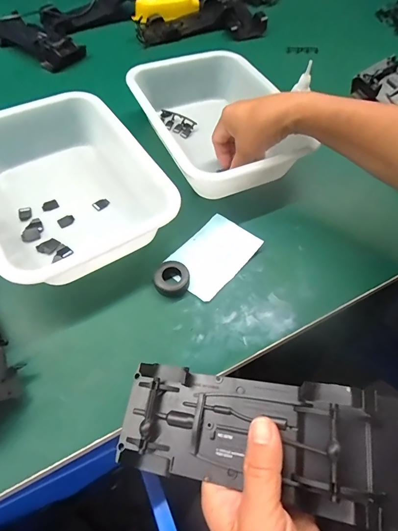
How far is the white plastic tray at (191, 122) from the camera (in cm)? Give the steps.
Opposite edges: (181, 56), (265, 184)
Physical size ≈ 21.7 cm
Apparent size = sqrt((265 - 181)^2 + (184 - 56)^2) = 153 px
Focal length ≈ 330 px
Depth = focal length * physical size / apparent size = 330 * 21.7 / 153 = 46.8 cm
